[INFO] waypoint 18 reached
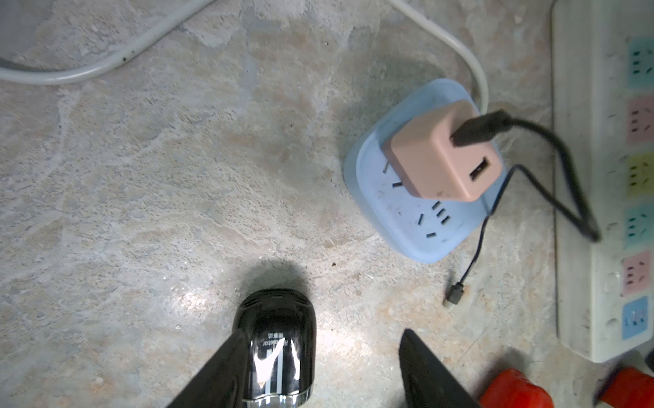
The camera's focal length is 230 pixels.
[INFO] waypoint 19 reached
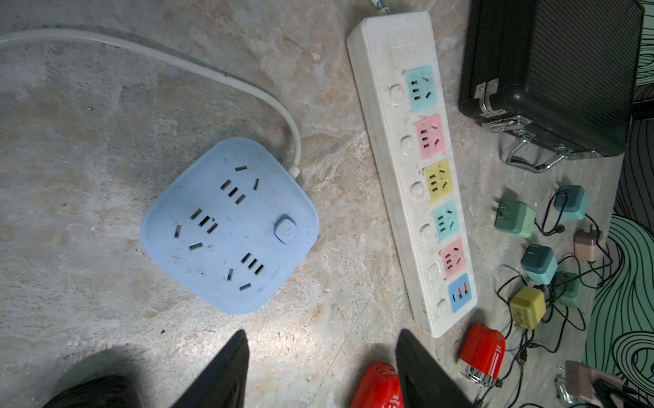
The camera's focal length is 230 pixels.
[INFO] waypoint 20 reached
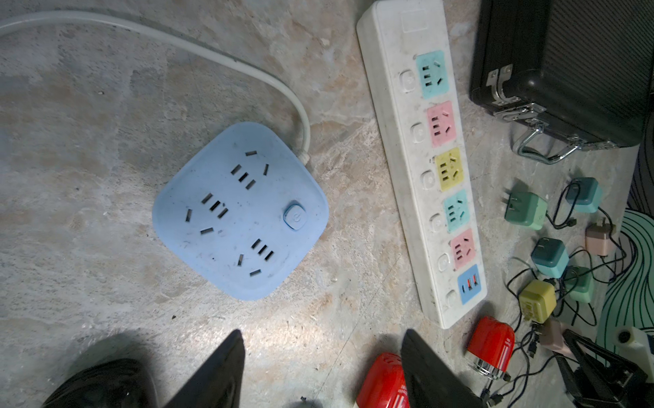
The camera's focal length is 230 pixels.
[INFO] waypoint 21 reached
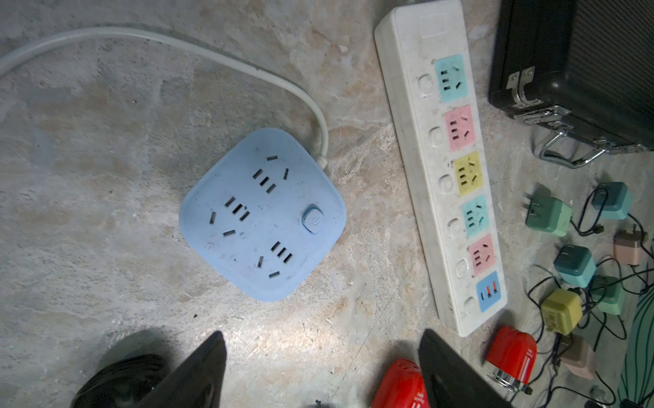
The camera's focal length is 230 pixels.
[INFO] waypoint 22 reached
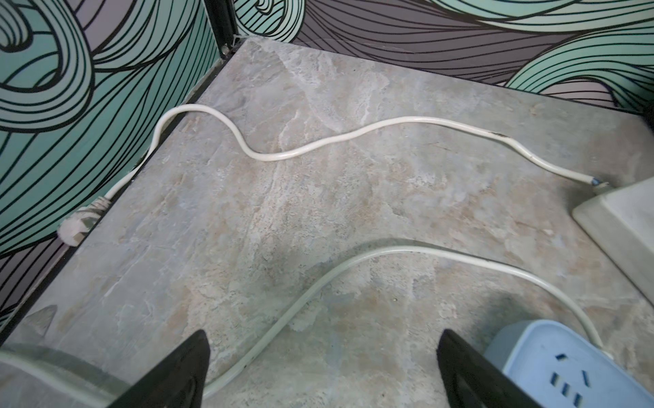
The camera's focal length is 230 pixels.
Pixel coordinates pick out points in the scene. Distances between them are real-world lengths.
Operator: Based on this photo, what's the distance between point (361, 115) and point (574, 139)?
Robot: approx 256 millimeters
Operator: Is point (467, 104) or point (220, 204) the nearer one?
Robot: Point (220, 204), I think.
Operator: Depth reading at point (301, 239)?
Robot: Point (301, 239) sits about 203 millimeters away.
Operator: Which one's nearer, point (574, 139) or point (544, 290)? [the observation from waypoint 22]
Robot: Pretty sure it's point (544, 290).
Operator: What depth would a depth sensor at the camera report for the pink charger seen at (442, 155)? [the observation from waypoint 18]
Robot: 101 millimeters or so.
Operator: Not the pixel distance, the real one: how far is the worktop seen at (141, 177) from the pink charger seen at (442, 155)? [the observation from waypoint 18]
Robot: Looks like 172 millimeters.
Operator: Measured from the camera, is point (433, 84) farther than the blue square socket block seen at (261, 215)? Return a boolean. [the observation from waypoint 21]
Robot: True
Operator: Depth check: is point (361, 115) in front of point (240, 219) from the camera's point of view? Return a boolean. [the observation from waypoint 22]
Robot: False
